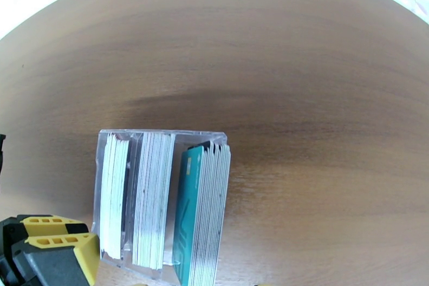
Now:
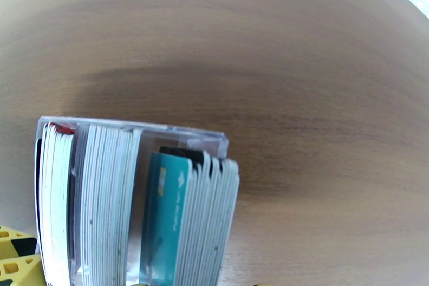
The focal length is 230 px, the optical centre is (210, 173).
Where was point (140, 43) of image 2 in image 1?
[167, 76]
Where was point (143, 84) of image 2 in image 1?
[173, 107]
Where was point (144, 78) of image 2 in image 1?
[173, 103]
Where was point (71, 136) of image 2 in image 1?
[128, 141]
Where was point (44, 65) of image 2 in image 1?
[91, 93]
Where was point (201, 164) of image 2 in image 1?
[208, 147]
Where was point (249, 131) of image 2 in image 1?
[251, 136]
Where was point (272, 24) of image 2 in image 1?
[264, 53]
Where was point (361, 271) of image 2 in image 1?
[361, 250]
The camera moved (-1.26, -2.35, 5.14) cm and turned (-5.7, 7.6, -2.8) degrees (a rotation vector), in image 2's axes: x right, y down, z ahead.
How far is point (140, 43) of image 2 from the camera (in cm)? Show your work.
In image 1: (167, 76)
Lens distortion: too large to triangulate
Depth by eye ≈ 13.3 cm
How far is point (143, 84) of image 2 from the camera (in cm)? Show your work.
In image 1: (173, 107)
Lens distortion: too large to triangulate
Depth by eye ≈ 13.7 cm
